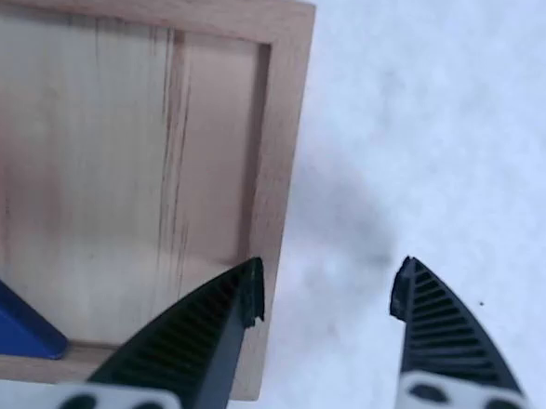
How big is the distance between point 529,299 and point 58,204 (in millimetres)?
158

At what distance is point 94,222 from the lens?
0.14m

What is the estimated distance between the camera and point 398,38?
0.11 metres

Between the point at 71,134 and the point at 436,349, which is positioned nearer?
the point at 436,349

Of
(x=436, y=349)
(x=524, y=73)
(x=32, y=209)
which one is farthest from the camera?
(x=32, y=209)

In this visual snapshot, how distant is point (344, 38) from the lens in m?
0.12

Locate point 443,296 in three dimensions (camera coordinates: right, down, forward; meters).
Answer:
(0.043, 0.023, 0.103)

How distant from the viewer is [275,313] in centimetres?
14.6

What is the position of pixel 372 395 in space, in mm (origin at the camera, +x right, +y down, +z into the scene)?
(38, 72, 157)

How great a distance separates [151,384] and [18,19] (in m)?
0.10

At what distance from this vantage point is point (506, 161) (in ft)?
0.40

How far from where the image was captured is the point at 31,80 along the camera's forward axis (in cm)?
12.3

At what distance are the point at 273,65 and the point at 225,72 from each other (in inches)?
0.56

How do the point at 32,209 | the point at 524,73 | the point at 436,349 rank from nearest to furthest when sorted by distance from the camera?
the point at 436,349
the point at 524,73
the point at 32,209

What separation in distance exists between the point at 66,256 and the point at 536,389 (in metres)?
0.17

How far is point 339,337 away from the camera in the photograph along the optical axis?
5.86 inches

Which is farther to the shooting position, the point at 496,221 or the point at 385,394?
the point at 385,394

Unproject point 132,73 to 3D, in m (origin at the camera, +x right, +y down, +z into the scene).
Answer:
(-0.040, -0.037, 0.121)

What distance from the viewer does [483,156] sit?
12.2 cm

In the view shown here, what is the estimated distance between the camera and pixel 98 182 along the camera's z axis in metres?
0.13

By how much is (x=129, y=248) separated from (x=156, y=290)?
0.68 inches

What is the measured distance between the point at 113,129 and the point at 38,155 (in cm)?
2.5
